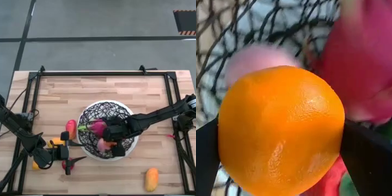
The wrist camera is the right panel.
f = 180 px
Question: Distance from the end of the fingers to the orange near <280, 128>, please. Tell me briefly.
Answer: About 3.3cm straight-line.

